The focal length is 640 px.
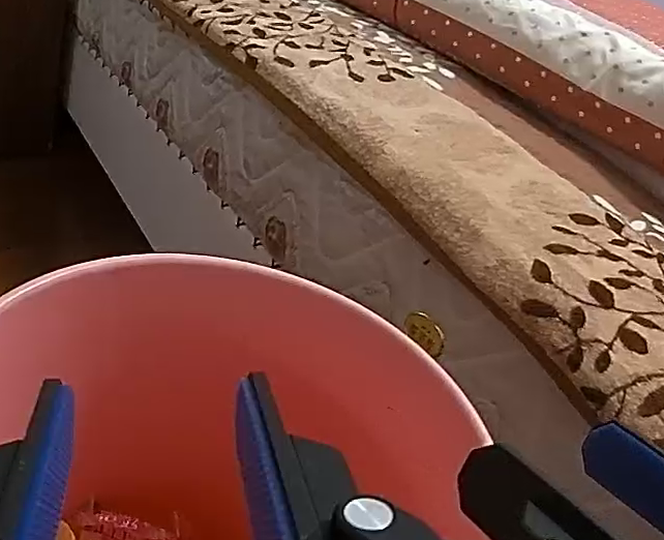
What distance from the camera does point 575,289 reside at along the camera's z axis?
0.448 meters

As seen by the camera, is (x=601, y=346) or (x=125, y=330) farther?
(x=601, y=346)

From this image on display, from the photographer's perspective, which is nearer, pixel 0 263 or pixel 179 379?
pixel 179 379

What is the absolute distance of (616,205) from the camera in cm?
56.7

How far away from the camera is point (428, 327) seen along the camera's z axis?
533 millimetres

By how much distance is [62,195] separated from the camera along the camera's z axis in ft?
3.780

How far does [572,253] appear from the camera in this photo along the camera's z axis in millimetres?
476

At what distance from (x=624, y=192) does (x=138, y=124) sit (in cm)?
71.1

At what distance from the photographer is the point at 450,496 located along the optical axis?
10.33 inches

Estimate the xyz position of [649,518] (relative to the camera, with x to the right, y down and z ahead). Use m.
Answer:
(0.098, 0.072, 0.162)

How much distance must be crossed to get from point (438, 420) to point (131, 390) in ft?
0.486

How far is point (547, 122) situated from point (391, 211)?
27.3 centimetres

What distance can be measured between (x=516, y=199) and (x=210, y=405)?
0.322 metres

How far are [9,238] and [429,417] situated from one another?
0.956 metres

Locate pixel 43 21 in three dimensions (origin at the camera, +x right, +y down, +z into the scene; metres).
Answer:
(-0.524, -0.474, 1.046)

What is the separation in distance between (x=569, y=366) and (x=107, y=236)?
903 mm

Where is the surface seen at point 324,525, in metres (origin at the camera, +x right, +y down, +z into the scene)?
(0.000, 0.035, 0.084)

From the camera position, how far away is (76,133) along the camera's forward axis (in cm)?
123.6

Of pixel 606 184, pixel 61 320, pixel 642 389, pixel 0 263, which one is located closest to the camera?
pixel 61 320

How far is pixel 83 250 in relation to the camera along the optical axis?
1059mm

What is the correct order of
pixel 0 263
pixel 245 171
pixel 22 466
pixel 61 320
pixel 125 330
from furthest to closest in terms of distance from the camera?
1. pixel 0 263
2. pixel 245 171
3. pixel 125 330
4. pixel 61 320
5. pixel 22 466

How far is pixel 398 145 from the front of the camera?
556 millimetres

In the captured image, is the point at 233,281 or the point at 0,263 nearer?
the point at 233,281
